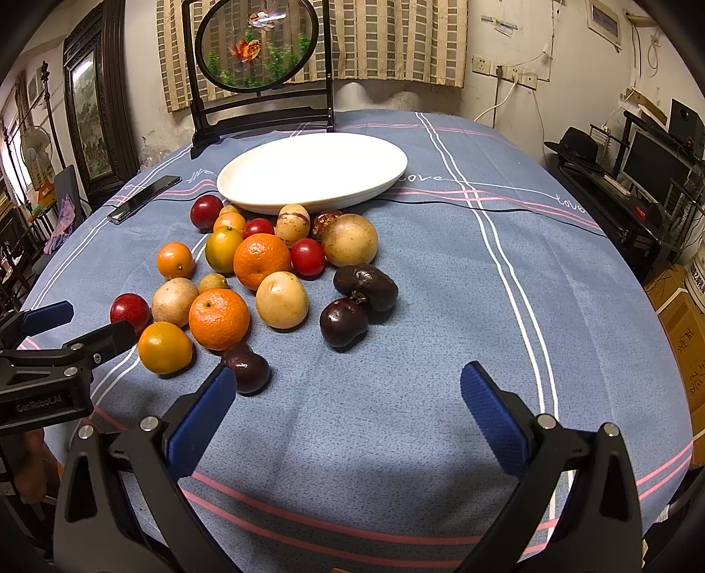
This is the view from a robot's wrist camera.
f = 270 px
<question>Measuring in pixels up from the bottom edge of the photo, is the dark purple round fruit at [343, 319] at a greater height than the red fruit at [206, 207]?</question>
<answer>no</answer>
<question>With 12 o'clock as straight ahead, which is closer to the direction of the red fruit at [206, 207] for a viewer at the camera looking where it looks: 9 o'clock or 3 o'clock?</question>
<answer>9 o'clock</answer>
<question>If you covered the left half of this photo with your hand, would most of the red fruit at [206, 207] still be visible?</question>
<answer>no</answer>
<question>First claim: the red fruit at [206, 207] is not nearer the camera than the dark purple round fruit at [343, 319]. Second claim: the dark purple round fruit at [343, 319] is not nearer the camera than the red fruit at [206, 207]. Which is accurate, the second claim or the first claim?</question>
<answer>the first claim</answer>
